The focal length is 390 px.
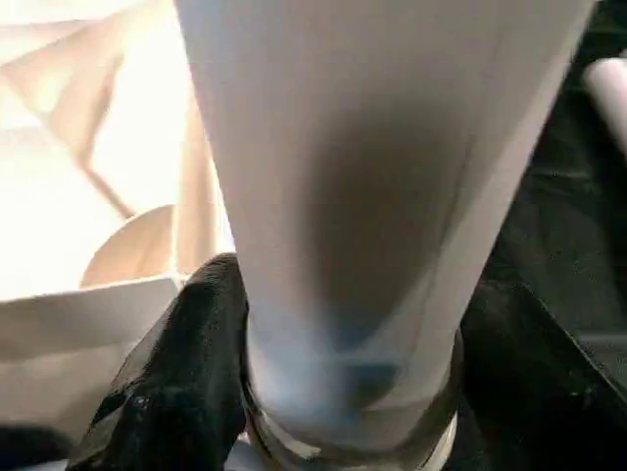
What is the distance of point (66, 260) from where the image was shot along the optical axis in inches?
8.13

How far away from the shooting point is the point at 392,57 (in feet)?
0.128

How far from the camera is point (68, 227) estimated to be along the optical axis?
0.218 m

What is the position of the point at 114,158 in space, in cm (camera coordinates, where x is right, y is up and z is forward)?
(-12.5, 4.8, 25.0)

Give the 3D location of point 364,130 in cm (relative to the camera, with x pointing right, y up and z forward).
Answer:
(0.6, 1.1, 4.4)

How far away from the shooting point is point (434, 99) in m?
0.042

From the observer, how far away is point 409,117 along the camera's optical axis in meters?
0.043

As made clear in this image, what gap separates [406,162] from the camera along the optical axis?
0.046m

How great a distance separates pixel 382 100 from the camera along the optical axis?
0.042 metres

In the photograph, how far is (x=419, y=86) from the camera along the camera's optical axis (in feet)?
0.135
